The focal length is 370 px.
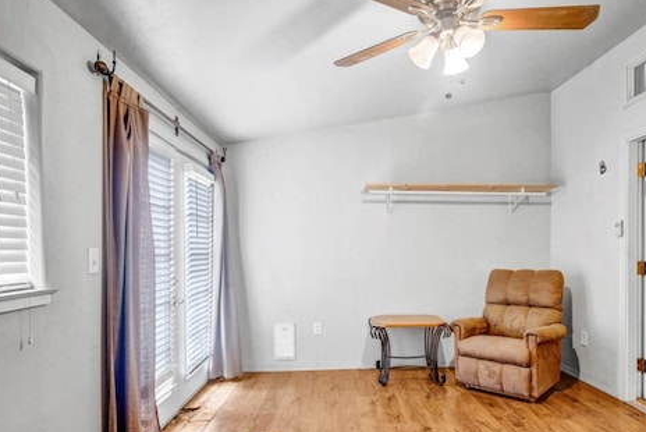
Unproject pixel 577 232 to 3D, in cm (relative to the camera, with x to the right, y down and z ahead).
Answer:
(247, 16, 344)

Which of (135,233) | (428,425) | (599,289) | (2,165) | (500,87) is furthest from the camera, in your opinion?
(500,87)

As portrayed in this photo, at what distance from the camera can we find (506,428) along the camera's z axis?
2.41 metres

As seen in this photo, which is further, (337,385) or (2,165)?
(337,385)

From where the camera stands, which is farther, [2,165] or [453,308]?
[453,308]

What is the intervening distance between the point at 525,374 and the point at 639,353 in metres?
0.92

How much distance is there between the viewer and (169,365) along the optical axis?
9.08 feet

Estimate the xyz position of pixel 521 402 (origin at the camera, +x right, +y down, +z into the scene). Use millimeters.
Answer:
(1625, 1521, 2831)

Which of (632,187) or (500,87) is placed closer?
(632,187)

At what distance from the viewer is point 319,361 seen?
3822 millimetres

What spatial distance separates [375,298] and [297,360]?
1034 millimetres

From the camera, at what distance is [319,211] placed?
13.0 ft

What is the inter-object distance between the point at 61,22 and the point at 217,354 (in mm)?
2810

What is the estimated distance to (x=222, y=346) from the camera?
11.8ft

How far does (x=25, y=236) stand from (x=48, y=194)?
0.63 ft

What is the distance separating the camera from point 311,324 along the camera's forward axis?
3868 mm

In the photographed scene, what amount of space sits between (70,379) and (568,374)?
4049 millimetres

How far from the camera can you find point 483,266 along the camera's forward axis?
12.7ft

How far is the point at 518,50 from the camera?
114 inches

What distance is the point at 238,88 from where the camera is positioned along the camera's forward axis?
2.84 m

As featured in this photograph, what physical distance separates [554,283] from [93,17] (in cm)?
378

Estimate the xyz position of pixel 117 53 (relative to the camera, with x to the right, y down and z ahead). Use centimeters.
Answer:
(-112, -88, 224)

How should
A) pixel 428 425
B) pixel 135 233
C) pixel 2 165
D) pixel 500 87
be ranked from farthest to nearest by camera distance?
pixel 500 87
pixel 428 425
pixel 135 233
pixel 2 165
